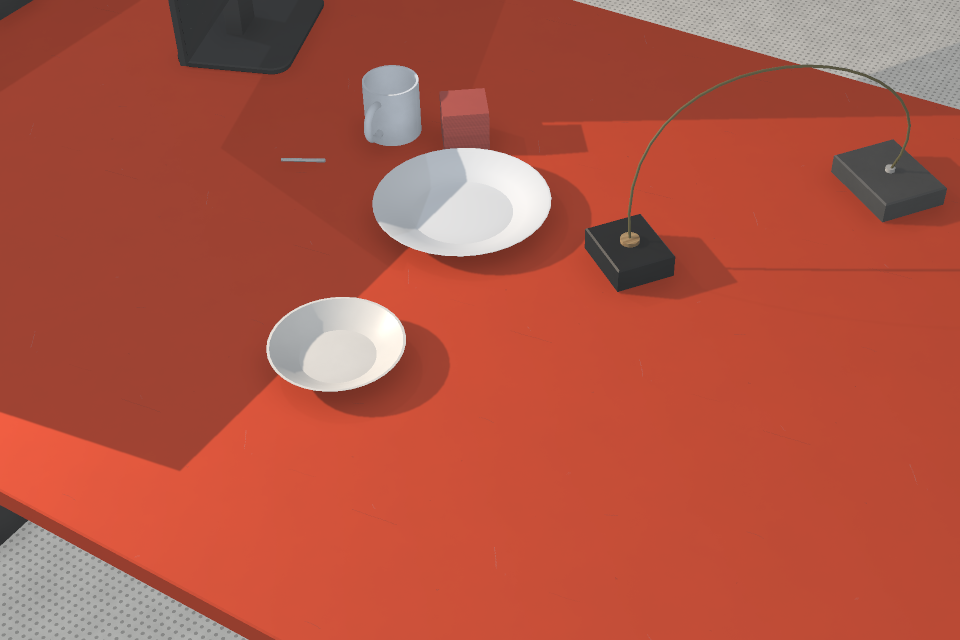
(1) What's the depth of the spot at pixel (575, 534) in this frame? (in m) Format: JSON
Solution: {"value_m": 1.44}
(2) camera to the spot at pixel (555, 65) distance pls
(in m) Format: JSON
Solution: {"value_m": 2.08}
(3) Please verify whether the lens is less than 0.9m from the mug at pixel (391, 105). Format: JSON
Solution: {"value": false}
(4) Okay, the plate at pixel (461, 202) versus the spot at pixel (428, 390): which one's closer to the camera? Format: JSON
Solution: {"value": "spot at pixel (428, 390)"}
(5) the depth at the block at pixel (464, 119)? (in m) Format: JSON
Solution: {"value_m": 1.89}
